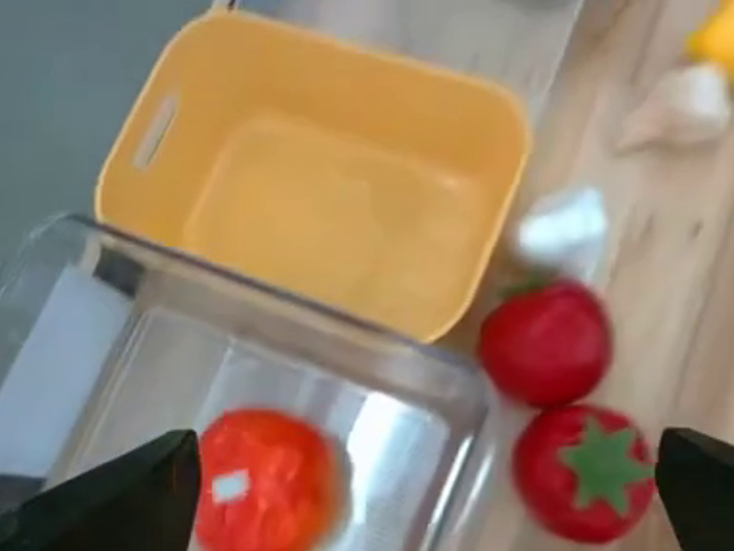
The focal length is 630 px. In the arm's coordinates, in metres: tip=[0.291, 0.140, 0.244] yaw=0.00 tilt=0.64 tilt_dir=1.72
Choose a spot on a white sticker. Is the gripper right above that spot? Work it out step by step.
White sticker: at (232, 484)
Going straight down, the gripper lands at: (442, 510)
Error right in the image ≈ -0.098 m
Error up in the image ≈ 0.010 m
Image right, in the arm's axes = (cos(yaw), sin(yaw)) = (cos(0.00), sin(0.00)) = (1.000, 0.000)
Image up, in the arm's axes = (-sin(yaw), cos(yaw)) = (0.000, 1.000)
Move = error right × image right + error up × image up = -0.098 × (1.000, 0.000) + 0.010 × (0.000, 1.000) = (-0.098, 0.010) m
Target = tip + move = (0.291, 0.140) + (-0.098, 0.010) = (0.193, 0.150) m
Distance to move = √((-0.098)² + 0.010²) = 0.099 m
Lined up (within 0.02 m)? 0.099 ≥ 0.02, so no
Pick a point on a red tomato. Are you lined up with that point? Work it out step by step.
Red tomato: at (582, 461)
Going straight down, the gripper lands at: (442, 510)
Error right in the image ≈ 0.064 m
Error up in the image ≈ 0.018 m
Image right, in the arm's axes = (cos(yaw), sin(yaw)) = (cos(0.00), sin(0.00)) = (1.000, 0.000)
Image up, in the arm's axes = (-sin(yaw), cos(yaw)) = (0.000, 1.000)
Move = error right × image right + error up × image up = 0.064 × (1.000, 0.000) + 0.018 × (0.000, 1.000) = (0.064, 0.018) m
Target = tip + move = (0.291, 0.140) + (0.064, 0.018) = (0.355, 0.158) m
Distance to move = √(0.064² + 0.018²) = 0.066 m
Lined up (within 0.02 m)? 0.066 ≥ 0.02, so no
